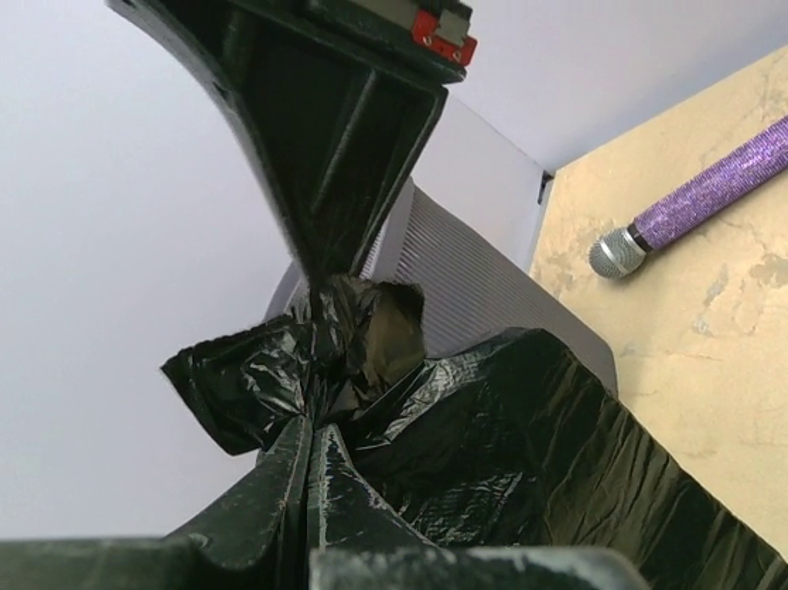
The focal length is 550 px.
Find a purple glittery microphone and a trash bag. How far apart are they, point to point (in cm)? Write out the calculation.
Purple glittery microphone: at (761, 159), depth: about 48.6 cm
Trash bag: at (497, 444), depth: about 14.3 cm
Gap across the image: about 38.4 cm
Depth gap = 48.6 - 14.3 = 34.3 cm
Total distance = sqrt(gap across the image^2 + depth gap^2) = sqrt(38.4^2 + 34.3^2) = 51.5 cm
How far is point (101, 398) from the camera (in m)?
0.534
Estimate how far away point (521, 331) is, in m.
0.149
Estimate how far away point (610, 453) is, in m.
0.152
